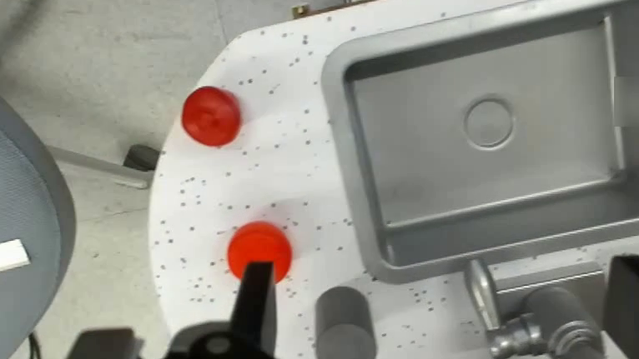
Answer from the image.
[request] Checking: how far is the faucet at x=561, y=324 from my camera right now? Give it in centimetres. Reply in plain English.
[reply] About 40.0 centimeters.
[request] What depth does the camera see the grey cylinder at x=344, y=331 at? Give it in centimetres. Reply in plain English.
[reply] Its depth is about 41.3 centimeters.
[request] What distance is point x=496, y=321 from the camera at? Give it in centimetres. Reply in plain English.
[reply] Maybe 42.2 centimeters.
[request] Does the gap between the lens and point x=335, y=270 exceed 23 centimeters? Return a boolean.
[reply] True
[request] Can you tell how far point x=322, y=30 is from the camera? Give it in centimetres. Reply in plain English.
[reply] 43.1 centimeters, roughly.
[request] Which is the closer of the two, point x=406, y=131 or point x=436, y=10? Reply in plain English.
[reply] Point x=436, y=10 is closest.
[request] Camera distance of point x=198, y=320? Give it in centimetres. Reply in plain English.
[reply] Its depth is about 48.1 centimeters.
[request] I need to know: is point x=322, y=155 over 20 centimeters from the camera? Return a boolean.
[reply] True
